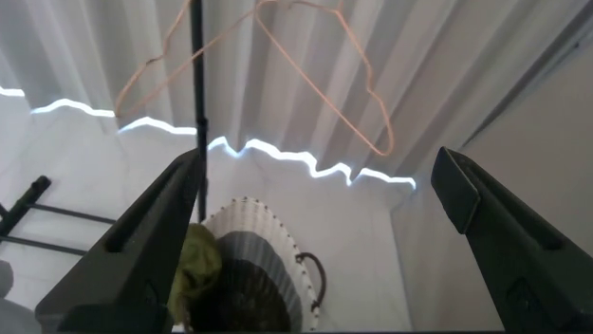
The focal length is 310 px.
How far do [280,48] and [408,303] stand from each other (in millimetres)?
1127

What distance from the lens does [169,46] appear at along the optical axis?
3.979ft

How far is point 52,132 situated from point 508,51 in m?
1.914

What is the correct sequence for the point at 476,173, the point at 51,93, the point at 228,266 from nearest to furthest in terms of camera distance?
1. the point at 476,173
2. the point at 228,266
3. the point at 51,93

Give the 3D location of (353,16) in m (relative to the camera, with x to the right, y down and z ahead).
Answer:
(0.197, -0.520, 1.058)

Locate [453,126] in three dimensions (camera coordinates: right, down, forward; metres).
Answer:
(0.690, -0.177, 1.348)

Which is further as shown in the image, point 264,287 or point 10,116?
point 10,116

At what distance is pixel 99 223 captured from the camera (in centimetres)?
119.6

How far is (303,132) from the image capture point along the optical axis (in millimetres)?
1486

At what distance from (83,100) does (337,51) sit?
48.39 inches

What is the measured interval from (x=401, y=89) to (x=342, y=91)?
0.235 meters

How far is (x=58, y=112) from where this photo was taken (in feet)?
4.806

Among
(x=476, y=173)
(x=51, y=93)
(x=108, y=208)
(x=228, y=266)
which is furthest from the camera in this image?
(x=51, y=93)

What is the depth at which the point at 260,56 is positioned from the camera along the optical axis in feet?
3.920

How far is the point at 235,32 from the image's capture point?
3.741 feet

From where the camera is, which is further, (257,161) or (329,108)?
(257,161)

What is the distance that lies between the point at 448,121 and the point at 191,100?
1148 mm

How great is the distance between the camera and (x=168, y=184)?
176 mm

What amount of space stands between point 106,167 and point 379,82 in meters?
1.227

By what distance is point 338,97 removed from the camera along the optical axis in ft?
4.254

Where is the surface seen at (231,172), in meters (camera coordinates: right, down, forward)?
(-0.313, 0.026, 1.481)

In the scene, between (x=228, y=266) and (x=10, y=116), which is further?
(x=10, y=116)

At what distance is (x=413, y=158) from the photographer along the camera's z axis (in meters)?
1.523
